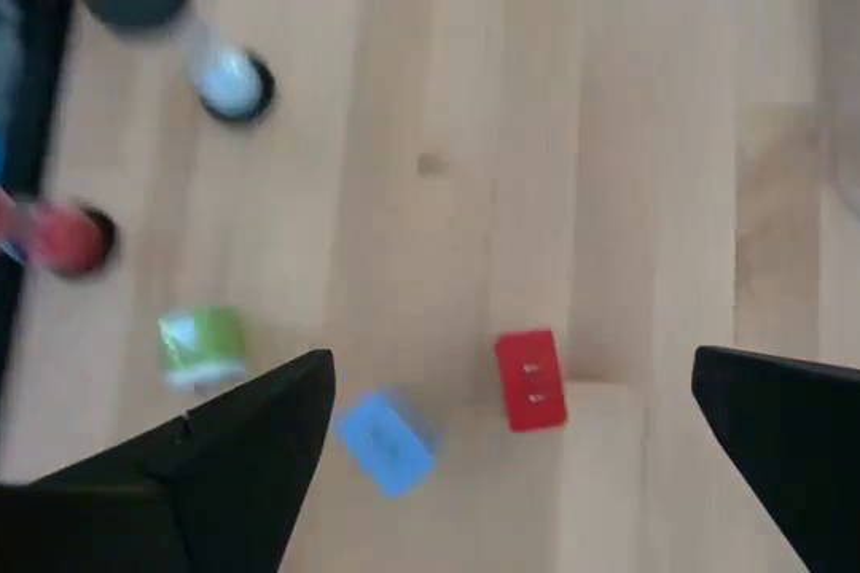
Drawing a vertical line through the red block at [526, 349], how many of the blue block at [376, 430] and the red block at [526, 349] lie strictly to its left in the picture: none or one? One.
For a viewer looking at a mirror reflection of this photo, which item sits on the right-hand side, the red block at [526, 349] or the blue block at [376, 430]? The blue block.
